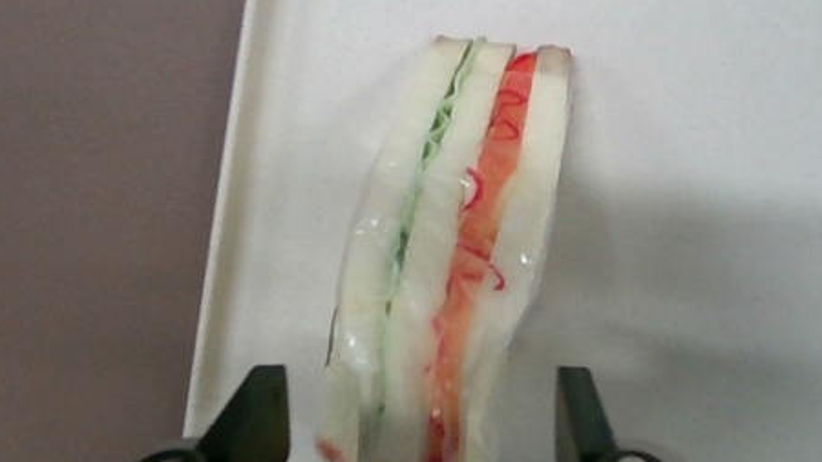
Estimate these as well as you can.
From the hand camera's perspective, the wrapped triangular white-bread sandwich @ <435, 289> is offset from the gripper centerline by 0.9 inches up.
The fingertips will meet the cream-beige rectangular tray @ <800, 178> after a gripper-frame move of 4.8 inches to the right, 1.4 inches up and 3.1 inches forward.
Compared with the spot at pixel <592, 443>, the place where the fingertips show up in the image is higher.
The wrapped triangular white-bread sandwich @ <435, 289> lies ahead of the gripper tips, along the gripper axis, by 0.4 inches.
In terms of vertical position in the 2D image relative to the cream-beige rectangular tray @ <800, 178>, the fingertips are further down.
